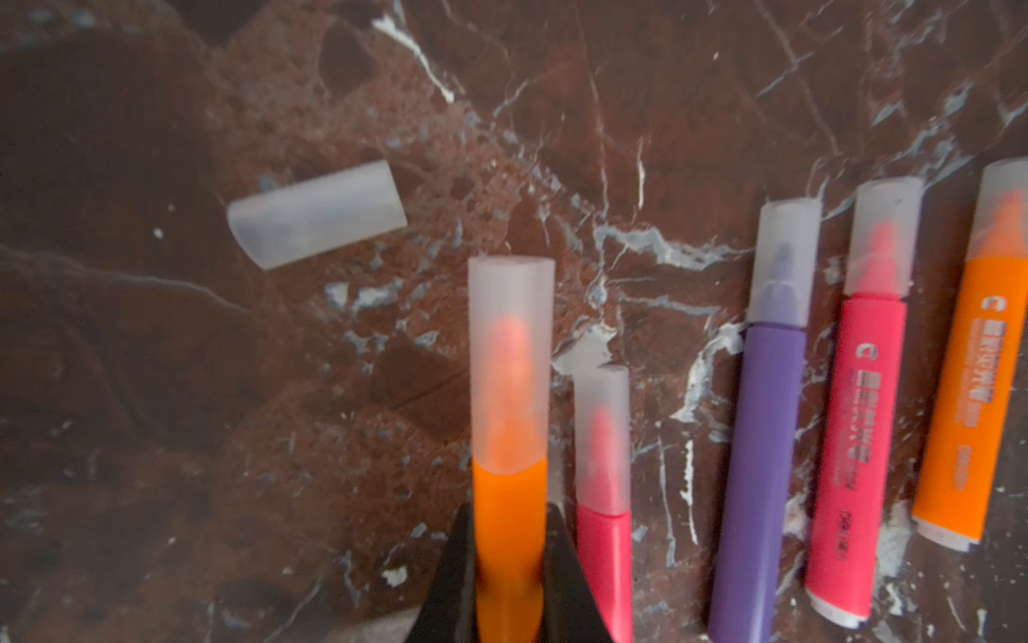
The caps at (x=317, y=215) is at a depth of 84 millimetres.
